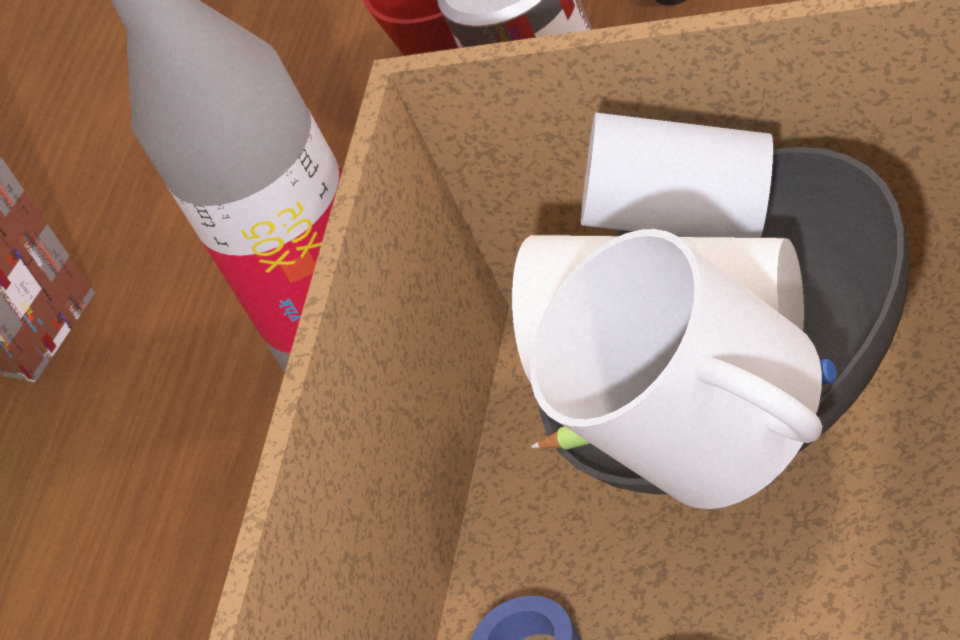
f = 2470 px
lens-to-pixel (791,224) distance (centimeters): 110.3
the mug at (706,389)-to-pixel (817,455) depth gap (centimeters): 19.7
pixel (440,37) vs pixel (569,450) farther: pixel (440,37)
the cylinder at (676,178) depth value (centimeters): 105.5
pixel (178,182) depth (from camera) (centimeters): 114.1
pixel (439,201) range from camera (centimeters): 117.3
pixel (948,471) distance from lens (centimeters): 108.7
